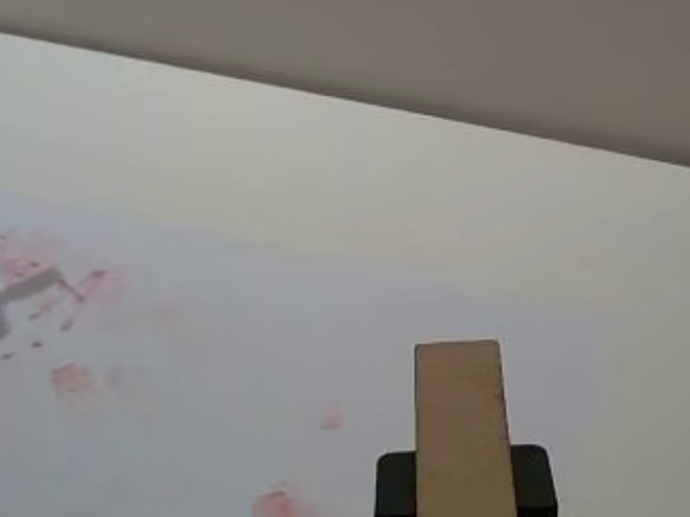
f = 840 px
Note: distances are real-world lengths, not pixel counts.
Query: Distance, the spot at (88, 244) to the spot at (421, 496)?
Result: Around 24.7 centimeters.
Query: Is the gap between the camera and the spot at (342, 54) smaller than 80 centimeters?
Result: yes
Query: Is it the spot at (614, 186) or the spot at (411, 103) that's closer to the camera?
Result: the spot at (614, 186)
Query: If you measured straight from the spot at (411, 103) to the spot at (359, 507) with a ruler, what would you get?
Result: Around 25.4 centimeters.
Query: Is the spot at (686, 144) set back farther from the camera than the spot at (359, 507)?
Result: yes
